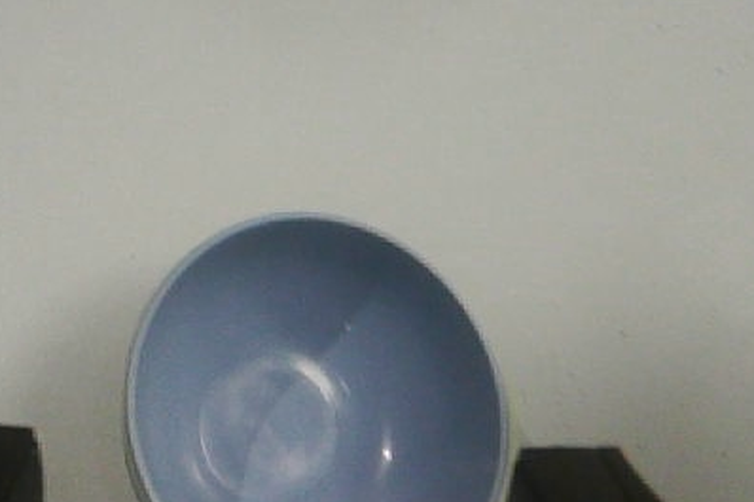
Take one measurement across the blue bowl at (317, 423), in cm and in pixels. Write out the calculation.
Actual span ~ 13.0 cm
Edge pixels: (127, 417), (504, 417)
Apparent span = 504 - 127 = 377 px
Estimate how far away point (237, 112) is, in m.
0.421
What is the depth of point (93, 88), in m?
0.416
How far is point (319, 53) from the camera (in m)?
0.438
